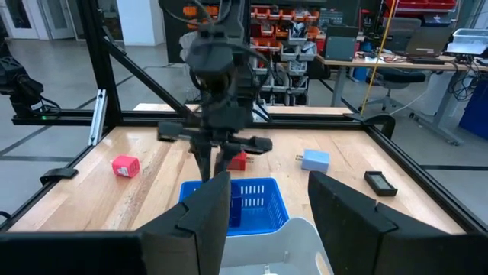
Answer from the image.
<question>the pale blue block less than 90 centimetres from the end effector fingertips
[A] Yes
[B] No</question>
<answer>A</answer>
